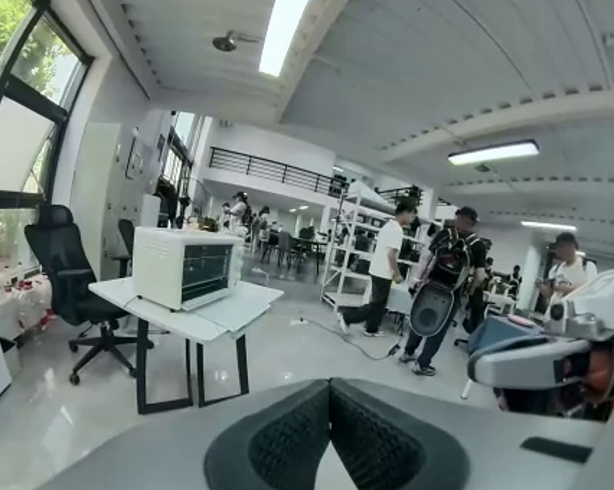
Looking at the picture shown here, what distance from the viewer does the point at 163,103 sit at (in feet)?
9.115

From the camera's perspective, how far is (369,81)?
2127mm

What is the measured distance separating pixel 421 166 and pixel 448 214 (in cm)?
166.5

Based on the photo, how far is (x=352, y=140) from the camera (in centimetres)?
364.3

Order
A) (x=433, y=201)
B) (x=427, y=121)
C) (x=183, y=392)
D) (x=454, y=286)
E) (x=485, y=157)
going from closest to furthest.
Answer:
(x=183, y=392) → (x=454, y=286) → (x=485, y=157) → (x=427, y=121) → (x=433, y=201)

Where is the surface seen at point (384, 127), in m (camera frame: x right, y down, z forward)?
(1.113, -1.800, 3.017)

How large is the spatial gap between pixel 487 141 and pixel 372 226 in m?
2.073

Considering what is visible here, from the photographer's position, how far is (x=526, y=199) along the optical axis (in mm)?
3194

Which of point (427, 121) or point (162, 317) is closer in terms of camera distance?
point (162, 317)

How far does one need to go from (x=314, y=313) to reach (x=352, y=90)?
299.7 centimetres

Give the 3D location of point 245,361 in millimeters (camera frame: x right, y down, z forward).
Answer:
(-371, 665, 1138)

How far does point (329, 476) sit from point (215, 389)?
0.900 meters

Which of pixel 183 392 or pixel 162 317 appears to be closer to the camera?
pixel 162 317

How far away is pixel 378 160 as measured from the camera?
3.874 metres

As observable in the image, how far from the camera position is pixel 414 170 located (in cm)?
405.1

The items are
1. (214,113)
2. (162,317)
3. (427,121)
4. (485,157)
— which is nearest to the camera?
(162,317)

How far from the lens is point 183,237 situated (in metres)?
0.689

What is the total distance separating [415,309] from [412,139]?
2743 millimetres

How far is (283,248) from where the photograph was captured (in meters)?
4.626

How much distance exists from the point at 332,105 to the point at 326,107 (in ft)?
0.297

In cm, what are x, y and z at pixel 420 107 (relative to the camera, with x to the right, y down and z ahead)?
(132.9, -174.1, 229.3)

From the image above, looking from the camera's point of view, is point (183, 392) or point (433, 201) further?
point (433, 201)

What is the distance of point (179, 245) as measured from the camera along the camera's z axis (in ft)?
2.212
